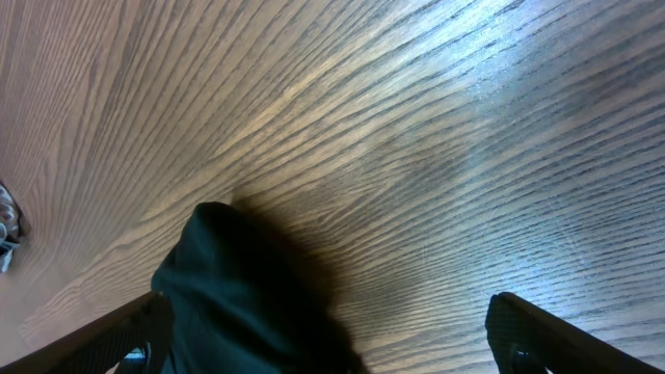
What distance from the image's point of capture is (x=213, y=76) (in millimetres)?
212

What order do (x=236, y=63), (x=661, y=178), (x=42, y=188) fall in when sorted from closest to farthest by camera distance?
(x=661, y=178)
(x=236, y=63)
(x=42, y=188)

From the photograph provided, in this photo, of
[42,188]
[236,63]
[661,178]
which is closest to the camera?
[661,178]

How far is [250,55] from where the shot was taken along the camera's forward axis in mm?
193

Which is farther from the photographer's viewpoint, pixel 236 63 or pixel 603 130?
pixel 236 63

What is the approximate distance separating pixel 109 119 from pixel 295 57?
0.201m

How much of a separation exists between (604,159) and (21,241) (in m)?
0.707

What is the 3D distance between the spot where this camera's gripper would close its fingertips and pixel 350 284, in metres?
0.127

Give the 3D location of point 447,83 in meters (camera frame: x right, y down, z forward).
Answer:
(0.052, -0.045, 0.148)

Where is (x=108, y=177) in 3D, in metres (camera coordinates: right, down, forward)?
(-0.212, -0.008, 0.320)

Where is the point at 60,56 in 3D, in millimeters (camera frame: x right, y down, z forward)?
(-232, -111, 288)

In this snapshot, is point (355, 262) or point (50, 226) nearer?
point (355, 262)

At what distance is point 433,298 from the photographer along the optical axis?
0.191 metres

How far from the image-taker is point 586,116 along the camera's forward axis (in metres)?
0.128

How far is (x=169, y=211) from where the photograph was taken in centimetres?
28.9

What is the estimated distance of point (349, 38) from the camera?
0.532 feet

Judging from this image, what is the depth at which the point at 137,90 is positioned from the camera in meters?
0.254

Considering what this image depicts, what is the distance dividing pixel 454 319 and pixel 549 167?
0.099 m

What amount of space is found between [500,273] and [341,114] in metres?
0.114

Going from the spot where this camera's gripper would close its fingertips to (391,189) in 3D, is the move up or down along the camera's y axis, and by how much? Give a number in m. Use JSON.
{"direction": "up", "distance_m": 0.033}

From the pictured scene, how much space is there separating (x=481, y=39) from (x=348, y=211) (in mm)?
109

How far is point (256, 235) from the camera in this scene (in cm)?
22.8

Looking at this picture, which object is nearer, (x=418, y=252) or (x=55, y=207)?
(x=418, y=252)

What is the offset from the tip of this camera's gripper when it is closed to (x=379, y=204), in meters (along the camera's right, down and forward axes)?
(0.028, -0.025, 0.092)

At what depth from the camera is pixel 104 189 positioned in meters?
0.334

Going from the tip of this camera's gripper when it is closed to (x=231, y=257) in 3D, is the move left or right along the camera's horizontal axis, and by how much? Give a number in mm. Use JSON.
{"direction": "left", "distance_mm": 59}

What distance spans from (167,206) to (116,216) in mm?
94
